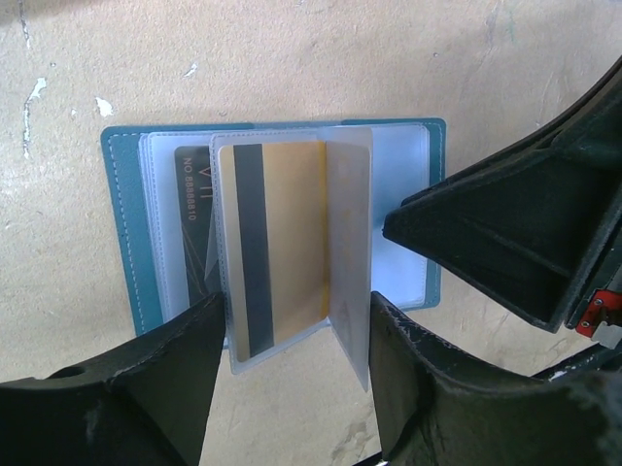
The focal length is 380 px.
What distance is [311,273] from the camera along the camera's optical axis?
0.172m

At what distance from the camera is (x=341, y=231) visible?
15.5cm

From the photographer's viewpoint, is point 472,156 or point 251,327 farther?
point 472,156

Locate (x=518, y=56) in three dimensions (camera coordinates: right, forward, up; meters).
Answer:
(0.109, 0.202, 0.097)

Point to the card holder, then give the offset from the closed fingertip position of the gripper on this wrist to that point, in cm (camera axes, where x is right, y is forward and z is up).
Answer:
[121, 223], offset (-7.3, 0.9, 3.0)

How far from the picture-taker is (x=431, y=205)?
156mm

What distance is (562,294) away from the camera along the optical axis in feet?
0.425

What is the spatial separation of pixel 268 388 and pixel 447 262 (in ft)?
0.377

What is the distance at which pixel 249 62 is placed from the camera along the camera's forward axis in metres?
0.159

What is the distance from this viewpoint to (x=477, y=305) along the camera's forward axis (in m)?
0.237

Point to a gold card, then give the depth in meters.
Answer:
(291, 243), 0.162 meters

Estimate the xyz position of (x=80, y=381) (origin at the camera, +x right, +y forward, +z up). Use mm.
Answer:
(-40, 63, -25)

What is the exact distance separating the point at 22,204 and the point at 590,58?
29.8 cm

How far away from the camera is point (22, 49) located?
133mm

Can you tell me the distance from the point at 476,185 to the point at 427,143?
6.2cm

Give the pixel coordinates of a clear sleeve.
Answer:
[350,243]

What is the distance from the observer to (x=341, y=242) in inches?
6.18

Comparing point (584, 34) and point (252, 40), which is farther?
point (584, 34)

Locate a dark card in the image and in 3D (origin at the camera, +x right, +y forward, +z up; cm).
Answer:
(191, 209), at (-5.4, 16.5, 1.2)

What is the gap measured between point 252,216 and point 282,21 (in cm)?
8.5
